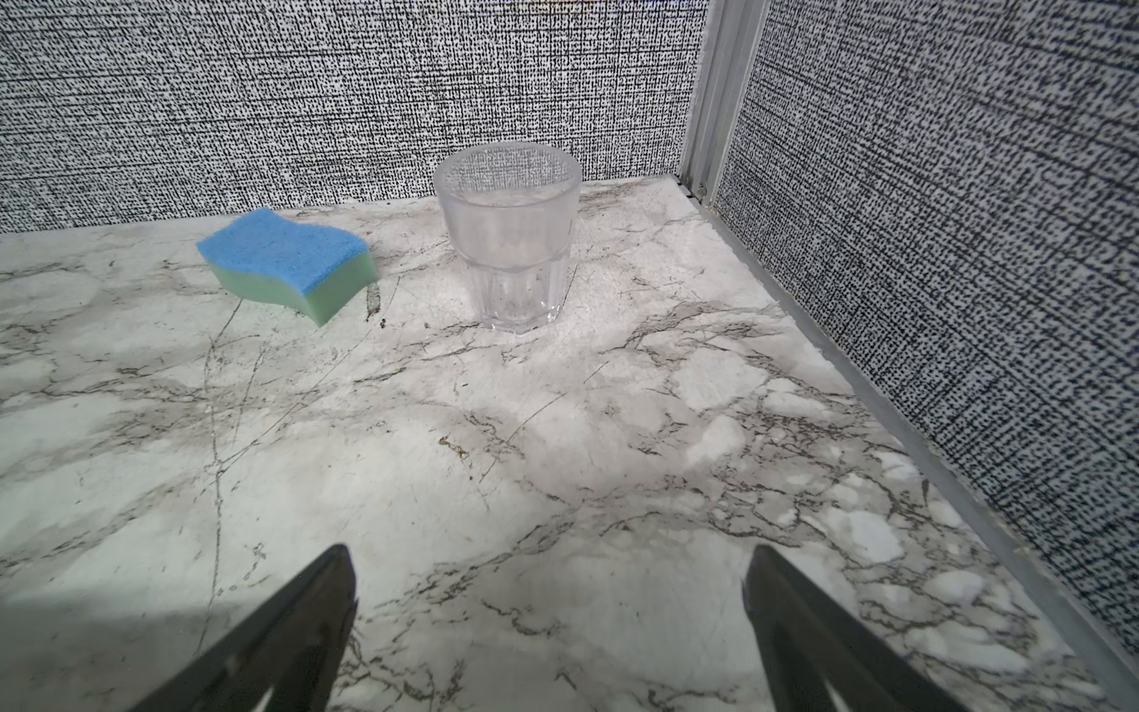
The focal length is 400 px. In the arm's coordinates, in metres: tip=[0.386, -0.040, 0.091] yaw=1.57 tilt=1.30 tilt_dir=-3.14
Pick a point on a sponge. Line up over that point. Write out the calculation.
Sponge: at (286, 263)
Spot straight below the gripper: (551, 656)
Error right in the picture ≈ -0.176 m
Error up in the picture ≈ 0.199 m
Picture right, in the arm's axes = (cos(yaw), sin(yaw)) = (cos(1.57), sin(1.57)) = (0.001, 1.000)
Picture up, in the arm's axes = (-sin(yaw), cos(yaw)) = (-1.000, 0.001)
Move = error right * picture right + error up * picture up = -0.176 * (0.001, 1.000) + 0.199 * (-1.000, 0.001) = (-0.199, -0.176) m
Target = tip + move = (0.386, -0.040) + (-0.199, -0.176) = (0.187, -0.216) m
Length of the move = sqrt((-0.199)^2 + (-0.176)^2) = 0.266 m
Lined up before moving (within 0.02 m)? 0.266 >= 0.02, so no
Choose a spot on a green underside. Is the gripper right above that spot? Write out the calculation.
Green underside: at (353, 275)
Spot straight below the gripper: (551, 656)
Error right in the picture ≈ -0.139 m
Error up in the picture ≈ 0.207 m
Picture right, in the arm's axes = (cos(yaw), sin(yaw)) = (cos(1.57), sin(1.57)) = (0.001, 1.000)
Picture up, in the arm's axes = (-sin(yaw), cos(yaw)) = (-1.000, 0.001)
Move = error right * picture right + error up * picture up = -0.139 * (0.001, 1.000) + 0.207 * (-1.000, 0.001) = (-0.207, -0.139) m
Target = tip + move = (0.386, -0.040) + (-0.207, -0.139) = (0.179, -0.179) m
Length of the move = sqrt((-0.207)^2 + (-0.139)^2) = 0.249 m
Lined up (within 0.02 m)? 0.249 >= 0.02, so no
